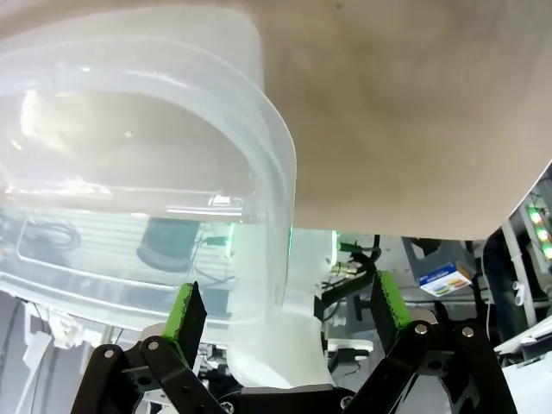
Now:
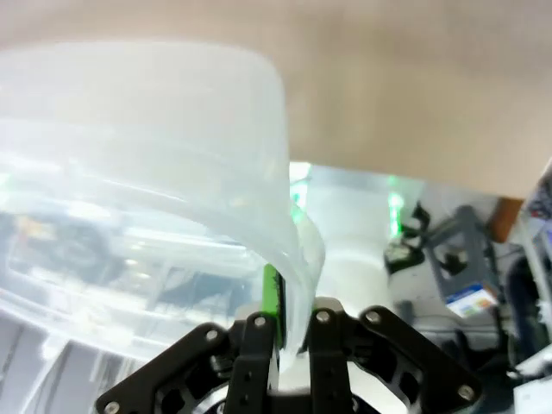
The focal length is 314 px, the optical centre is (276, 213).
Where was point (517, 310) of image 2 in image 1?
[494, 284]
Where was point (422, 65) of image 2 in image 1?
[328, 113]
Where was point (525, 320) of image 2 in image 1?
[503, 296]
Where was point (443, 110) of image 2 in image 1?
[367, 165]
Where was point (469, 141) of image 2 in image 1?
[408, 196]
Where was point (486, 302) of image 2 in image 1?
[460, 282]
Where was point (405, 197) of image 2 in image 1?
hidden
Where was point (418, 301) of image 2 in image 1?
[394, 274]
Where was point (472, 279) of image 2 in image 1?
[445, 261]
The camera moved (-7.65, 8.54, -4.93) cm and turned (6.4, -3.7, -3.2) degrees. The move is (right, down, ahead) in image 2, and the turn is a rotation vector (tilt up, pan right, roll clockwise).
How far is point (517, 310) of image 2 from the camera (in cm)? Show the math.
In image 1: (494, 284)
Lens distortion: too large to triangulate
Depth by eye ≈ 142.5 cm
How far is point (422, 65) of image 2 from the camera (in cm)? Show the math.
In image 1: (328, 113)
Lens distortion: too large to triangulate
Depth by eye ≈ 21.6 cm
